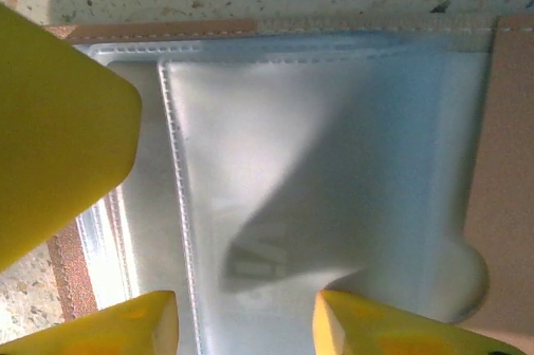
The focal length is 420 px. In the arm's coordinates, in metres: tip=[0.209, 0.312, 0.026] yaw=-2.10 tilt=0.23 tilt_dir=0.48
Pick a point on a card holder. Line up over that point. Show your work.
Card holder: at (526, 165)
Going straight down, the gripper lands at: (249, 301)
Gap right in the picture ≈ 0.054 m
Gap up in the picture ≈ 0.034 m
Picture right, in the arm's axes = (cos(yaw), sin(yaw)) = (cos(-2.10), sin(-2.10)) = (-0.505, -0.863)
Picture up, in the arm's axes = (-sin(yaw), cos(yaw)) = (0.863, -0.505)
Move = gap right × picture right + gap up × picture up = 0.054 × (-0.505, -0.863) + 0.034 × (0.863, -0.505) = (0.002, -0.064) m
New position = tip + move = (0.209, 0.312) + (0.002, -0.064) = (0.211, 0.248) m
Length of the move = √(0.002² + (-0.064)²) = 0.064 m
Lined up to begin with (within 0.02 m)? 0.064 ≥ 0.02, so no
